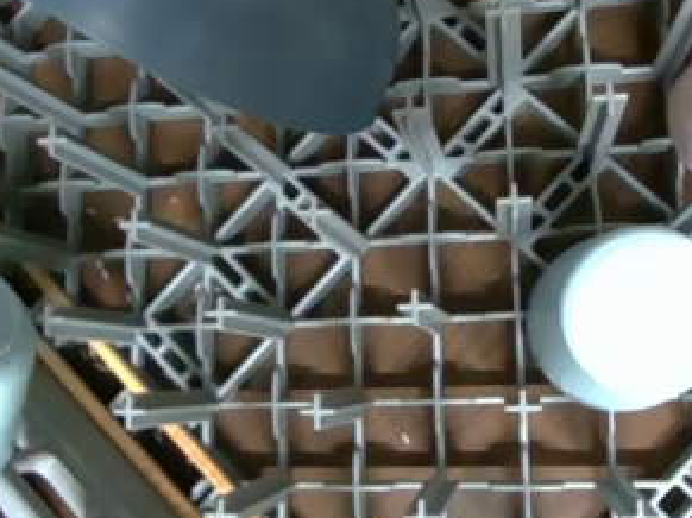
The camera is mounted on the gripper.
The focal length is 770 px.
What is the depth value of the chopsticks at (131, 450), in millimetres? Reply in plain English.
The range from the camera to the chopsticks at (131, 450) is 374 millimetres.

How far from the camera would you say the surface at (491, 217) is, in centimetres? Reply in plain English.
The range from the camera to the surface at (491, 217) is 35.6 centimetres.

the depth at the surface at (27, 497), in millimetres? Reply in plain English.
The camera is separated from the surface at (27, 497) by 301 millimetres.

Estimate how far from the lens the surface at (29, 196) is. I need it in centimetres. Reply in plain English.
The surface at (29, 196) sits 41.6 centimetres from the camera.

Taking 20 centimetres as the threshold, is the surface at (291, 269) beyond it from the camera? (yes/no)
Yes.

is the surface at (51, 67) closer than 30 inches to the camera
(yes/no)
Yes.

